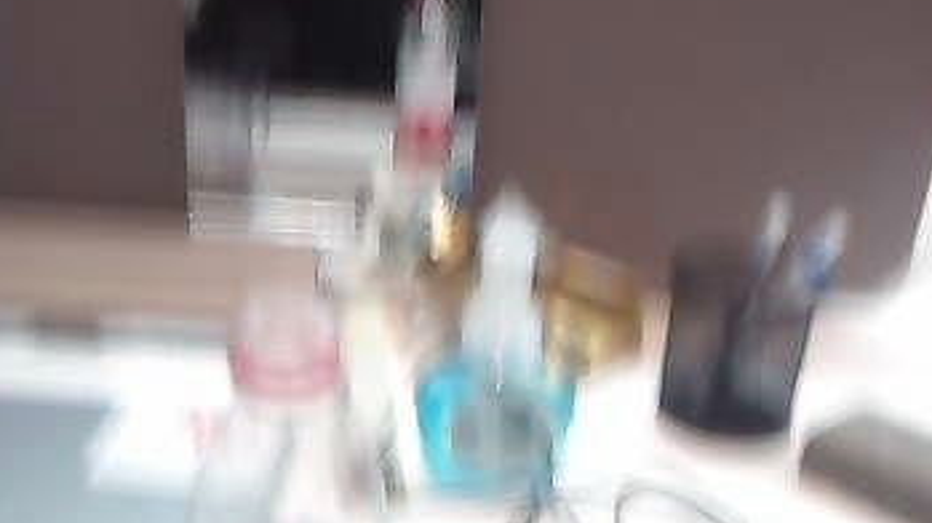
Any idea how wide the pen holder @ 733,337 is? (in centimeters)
7.6 cm

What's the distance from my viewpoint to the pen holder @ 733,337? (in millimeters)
702 mm

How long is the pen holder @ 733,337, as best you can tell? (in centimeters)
11.4 cm

